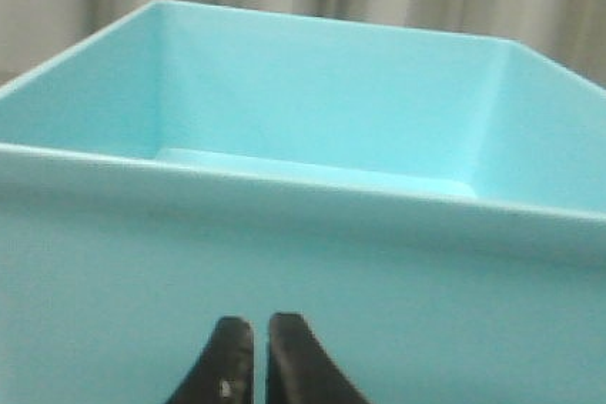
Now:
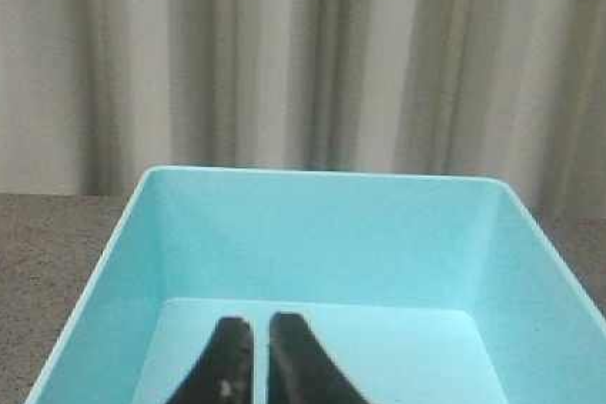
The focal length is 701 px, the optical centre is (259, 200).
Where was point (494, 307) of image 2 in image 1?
[498, 163]
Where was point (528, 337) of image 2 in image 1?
[536, 168]
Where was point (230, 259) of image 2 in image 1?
[231, 108]
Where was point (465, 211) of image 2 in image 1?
[475, 72]
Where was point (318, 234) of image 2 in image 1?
[324, 87]
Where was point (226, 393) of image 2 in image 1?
on the gripper
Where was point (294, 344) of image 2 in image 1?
on the gripper
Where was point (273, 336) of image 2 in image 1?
on the gripper
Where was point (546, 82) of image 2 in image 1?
out of view
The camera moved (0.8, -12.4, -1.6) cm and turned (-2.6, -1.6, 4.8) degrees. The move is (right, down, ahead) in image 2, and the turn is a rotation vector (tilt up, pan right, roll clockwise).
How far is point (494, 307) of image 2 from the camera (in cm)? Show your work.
Match in image 1: (498, 163)
Lens distortion: small
Corrected for the turn = (498, 163) rotated by (2.6, 1.6, -4.8) degrees = (516, 109)
Parallax in y = 109 - 307 = -198 px
Pixels from centre = 109 - 200 = -91 px
Depth = (focal length * move down - pixels from centre * move ahead) / parallax = (701 * (-12.4) - (-91) * (-1.6)) / (-198) = (-8692.4 - 145.6) / (-198) = -8838 / (-198) = 44.6 cm
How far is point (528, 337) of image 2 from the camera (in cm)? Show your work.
Match in image 1: (536, 168)
Lens distortion: small
Corrected for the turn = (536, 168) rotated by (2.6, 1.6, -4.8) degrees = (555, 111)
Parallax in y = 111 - 337 = -226 px
Pixels from centre = 111 - 200 = -89 px
Depth = (focal length * move down - pixels from centre * move ahead) / parallax = (701 * (-12.4) - (-89) * (-1.6)) / (-226) = (-8692.4 - 142.4) / (-226) = -8834.8 / (-226) = 39.1 cm
